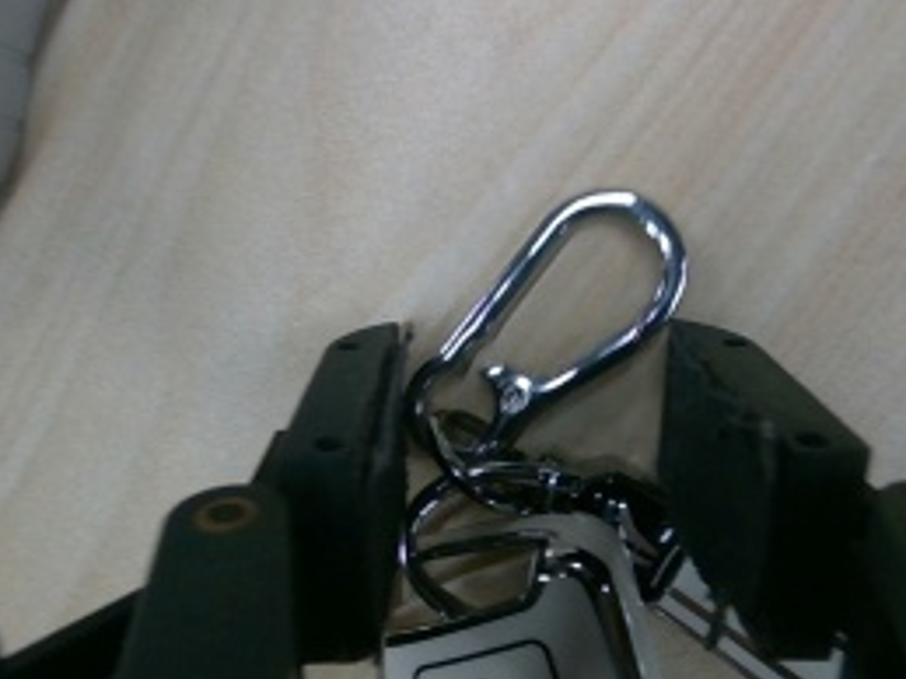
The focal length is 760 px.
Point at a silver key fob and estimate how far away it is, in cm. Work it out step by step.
Location: (522, 673)
Edge pixels: (407, 631), (645, 631)
Apparent size = 645 - 407 = 238 px
True size ≈ 3.0 cm
Depth = focal length × true size / apparent size = 760 × 3.0 / 238 = 9.6 cm
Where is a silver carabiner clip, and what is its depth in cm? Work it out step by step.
Location: (522, 390)
Edge pixels: (430, 445), (660, 215)
Apparent size = √((660 - 430)² + (445 - 215)²) = 325 px
True size ≈ 4.6 cm
Depth = focal length × true size / apparent size = 760 × 4.6 / 325 = 10.8 cm
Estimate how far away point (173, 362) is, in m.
0.12
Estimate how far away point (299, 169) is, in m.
0.11
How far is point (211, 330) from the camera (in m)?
0.12
